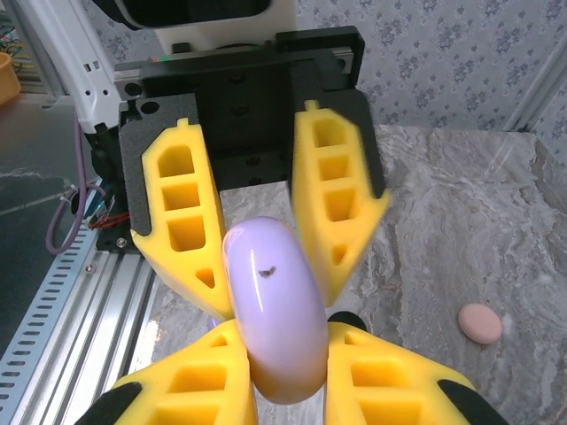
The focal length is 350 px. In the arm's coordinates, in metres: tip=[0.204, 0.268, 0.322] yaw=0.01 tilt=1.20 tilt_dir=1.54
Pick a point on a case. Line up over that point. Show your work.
Case: at (271, 302)
Going straight down, the gripper lands at: (288, 343)
Offset right in the picture ≈ -0.006 m
Offset up in the picture ≈ -0.002 m
Picture right, in the arm's axes = (cos(yaw), sin(yaw)) = (cos(0.01), sin(0.01)) = (1.000, 0.010)
Picture up, in the arm's axes = (-sin(yaw), cos(yaw)) = (-0.010, 1.000)
Move = offset right × picture right + offset up × picture up = -0.006 × (1.000, 0.010) + (-0.002) × (-0.010, 1.000) = (-0.006, -0.002) m
New position = tip + move = (0.204, 0.268) + (-0.006, -0.002) = (0.198, 0.266) m
Length of the move = √((-0.006)² + (-0.002)²) = 0.006 m
Lined up to begin with (within 0.02 m)? 0.006 < 0.02, so yes
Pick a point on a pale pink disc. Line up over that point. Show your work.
Pale pink disc: at (481, 324)
Going straight down, the gripper lands at: (288, 343)
Offset right in the picture ≈ 0.265 m
Offset up in the picture ≈ 0.145 m
Picture right, in the arm's axes = (cos(yaw), sin(yaw)) = (cos(0.01), sin(0.01)) = (1.000, 0.010)
Picture up, in the arm's axes = (-sin(yaw), cos(yaw)) = (-0.010, 1.000)
Move = offset right × picture right + offset up × picture up = 0.265 × (1.000, 0.010) + 0.145 × (-0.010, 1.000) = (0.264, 0.148) m
New position = tip + move = (0.204, 0.268) + (0.264, 0.148) = (0.468, 0.416) m
Length of the move = √(0.264² + 0.148²) = 0.303 m
Lined up to begin with (within 0.02 m)? 0.303 ≥ 0.02, so no
